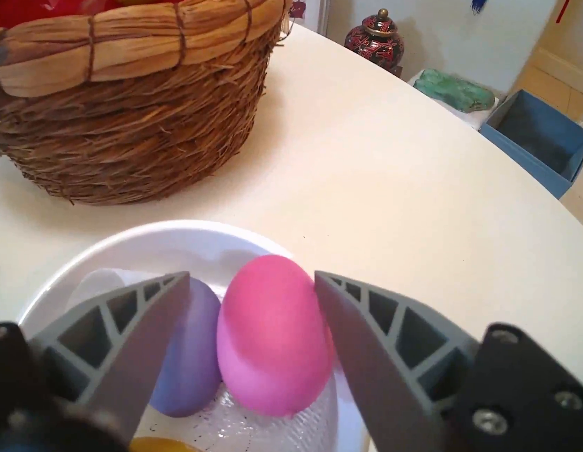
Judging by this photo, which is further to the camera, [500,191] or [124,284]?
[500,191]

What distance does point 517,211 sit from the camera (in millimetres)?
249

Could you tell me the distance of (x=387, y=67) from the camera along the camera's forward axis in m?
1.17

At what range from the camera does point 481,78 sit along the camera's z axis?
3.970 ft

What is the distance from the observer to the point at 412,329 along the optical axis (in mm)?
90

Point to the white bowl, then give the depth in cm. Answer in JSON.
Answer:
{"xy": [63, 285], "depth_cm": 13.2}

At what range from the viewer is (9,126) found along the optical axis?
14.1 centimetres

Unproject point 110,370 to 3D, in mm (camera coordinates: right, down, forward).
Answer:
(-37, 30, 66)

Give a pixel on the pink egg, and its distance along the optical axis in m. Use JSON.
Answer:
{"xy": [273, 334], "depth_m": 0.109}

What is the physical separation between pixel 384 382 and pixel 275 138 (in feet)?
0.72

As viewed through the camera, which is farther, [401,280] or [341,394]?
[401,280]

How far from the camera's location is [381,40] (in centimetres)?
110.1

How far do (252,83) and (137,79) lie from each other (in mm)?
84

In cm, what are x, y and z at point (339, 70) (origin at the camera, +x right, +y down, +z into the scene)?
(5.2, -15.8, 33.5)

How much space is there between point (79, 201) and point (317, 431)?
0.630 feet

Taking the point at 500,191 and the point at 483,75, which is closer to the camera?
the point at 500,191

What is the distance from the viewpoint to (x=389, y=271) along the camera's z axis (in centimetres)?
21.2

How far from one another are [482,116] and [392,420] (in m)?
1.25

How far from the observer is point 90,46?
11.4 cm
